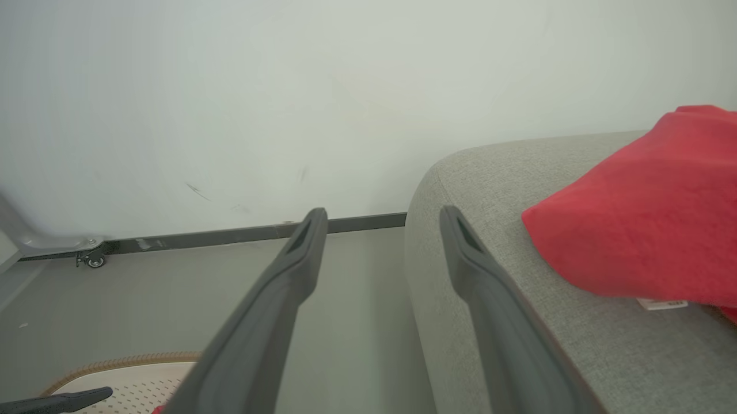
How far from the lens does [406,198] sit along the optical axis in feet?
2.652

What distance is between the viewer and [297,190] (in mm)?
764

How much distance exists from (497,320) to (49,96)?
3.033 ft

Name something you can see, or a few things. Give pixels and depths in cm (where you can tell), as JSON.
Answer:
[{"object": "dark baseboard", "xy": [357, 222], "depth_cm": 85.0}, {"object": "small white tag", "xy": [662, 305]}, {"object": "small caster", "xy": [92, 262], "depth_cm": 79.3}]

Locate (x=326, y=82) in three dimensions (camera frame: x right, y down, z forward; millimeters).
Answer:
(-89, -309, 602)

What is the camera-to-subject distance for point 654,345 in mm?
175

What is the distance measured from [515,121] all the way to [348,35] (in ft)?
1.409

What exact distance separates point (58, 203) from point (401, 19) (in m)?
0.969

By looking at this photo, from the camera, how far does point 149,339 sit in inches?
24.35

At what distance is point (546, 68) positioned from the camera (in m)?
0.608

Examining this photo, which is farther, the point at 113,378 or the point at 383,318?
the point at 383,318

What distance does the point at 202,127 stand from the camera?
2.107ft

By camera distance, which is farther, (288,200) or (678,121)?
(288,200)

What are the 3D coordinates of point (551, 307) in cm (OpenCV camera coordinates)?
(14.0, 6.0, 21.7)

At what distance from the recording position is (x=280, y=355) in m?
0.075

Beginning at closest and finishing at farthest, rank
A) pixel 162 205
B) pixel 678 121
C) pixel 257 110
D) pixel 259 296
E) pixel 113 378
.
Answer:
pixel 259 296 < pixel 678 121 < pixel 113 378 < pixel 257 110 < pixel 162 205

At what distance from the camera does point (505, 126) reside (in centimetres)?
69.1

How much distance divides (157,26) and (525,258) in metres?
0.721
